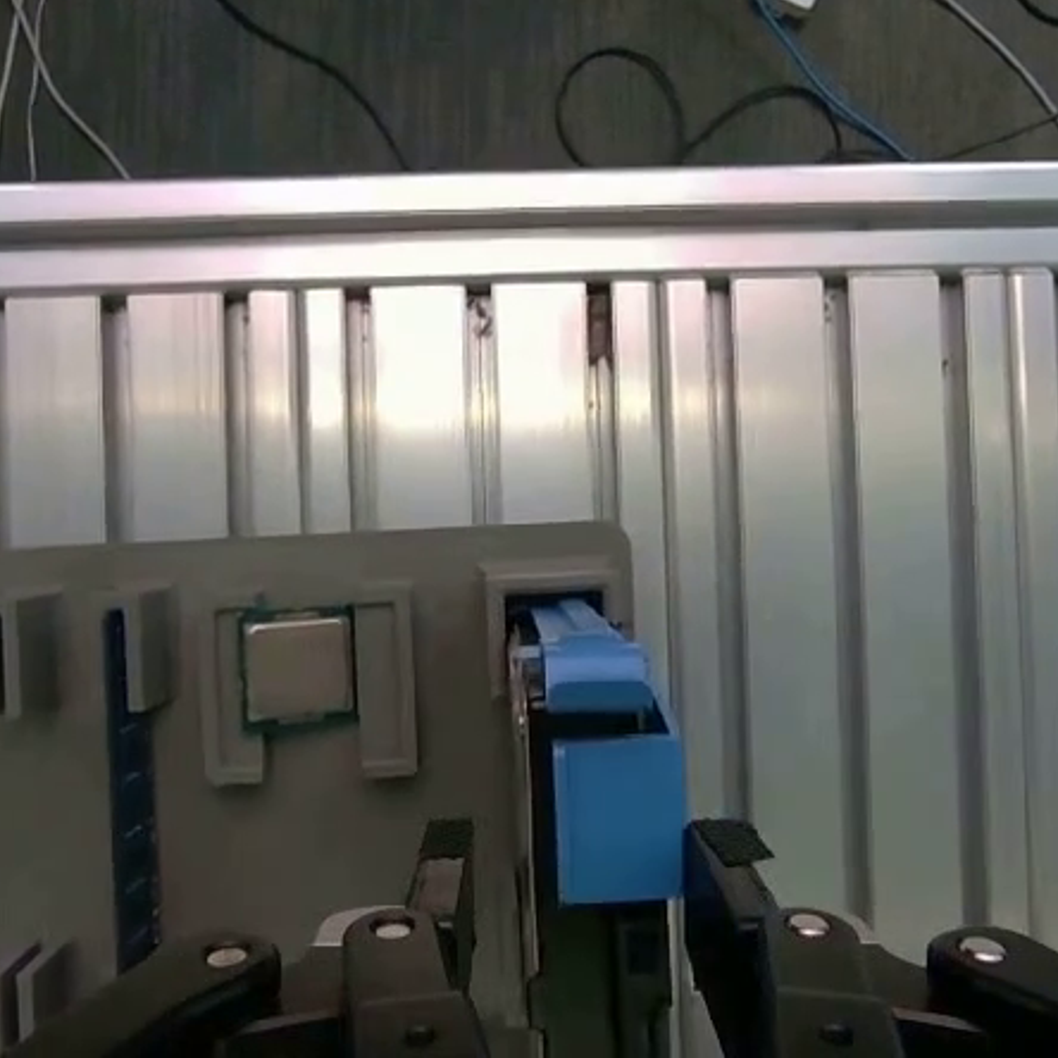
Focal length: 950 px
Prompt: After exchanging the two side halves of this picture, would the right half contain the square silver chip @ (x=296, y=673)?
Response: Yes.

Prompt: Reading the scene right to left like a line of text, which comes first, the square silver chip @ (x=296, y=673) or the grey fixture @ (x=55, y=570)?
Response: The square silver chip.

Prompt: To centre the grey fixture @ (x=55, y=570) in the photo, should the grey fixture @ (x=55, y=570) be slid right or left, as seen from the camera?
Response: Right.

